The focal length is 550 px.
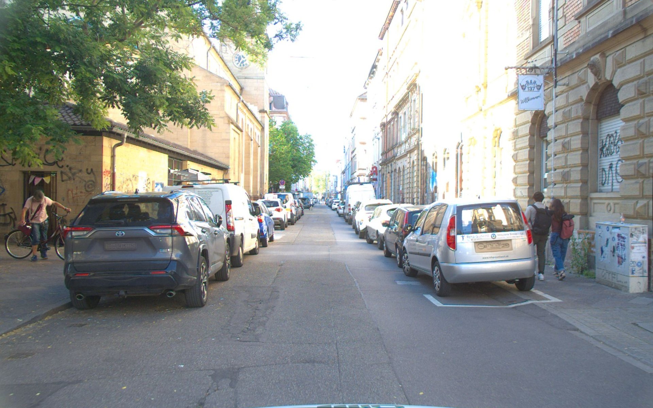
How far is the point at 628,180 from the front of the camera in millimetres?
10285

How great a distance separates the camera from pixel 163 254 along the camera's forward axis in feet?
23.9

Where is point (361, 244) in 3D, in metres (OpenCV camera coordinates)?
(1.12, 1.60, 21.01)

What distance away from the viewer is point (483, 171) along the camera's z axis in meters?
19.6

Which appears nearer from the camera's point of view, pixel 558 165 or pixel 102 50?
pixel 102 50

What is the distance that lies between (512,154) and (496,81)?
2847mm

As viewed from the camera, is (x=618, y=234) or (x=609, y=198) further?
(x=609, y=198)

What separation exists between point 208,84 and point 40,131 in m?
30.0

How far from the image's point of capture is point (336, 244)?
67.4 ft

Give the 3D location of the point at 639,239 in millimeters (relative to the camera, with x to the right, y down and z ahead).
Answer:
(5191, 623, 9273)

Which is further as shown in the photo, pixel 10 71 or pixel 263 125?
pixel 263 125

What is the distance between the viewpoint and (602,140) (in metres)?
12.0

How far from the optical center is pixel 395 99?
43642 millimetres

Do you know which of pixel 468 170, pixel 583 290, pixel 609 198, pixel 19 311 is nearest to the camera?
pixel 19 311

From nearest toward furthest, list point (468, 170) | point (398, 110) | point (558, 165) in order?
point (558, 165) → point (468, 170) → point (398, 110)

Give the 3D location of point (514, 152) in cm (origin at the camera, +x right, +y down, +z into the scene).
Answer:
(560, -142, 1684)

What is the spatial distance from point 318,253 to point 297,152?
205 feet

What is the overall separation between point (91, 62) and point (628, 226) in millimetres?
9394

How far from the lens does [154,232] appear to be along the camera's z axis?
285 inches

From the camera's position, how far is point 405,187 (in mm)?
37863

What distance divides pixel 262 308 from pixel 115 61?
5109 millimetres

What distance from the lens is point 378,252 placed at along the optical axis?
18.2 m

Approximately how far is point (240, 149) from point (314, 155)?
37.0 metres
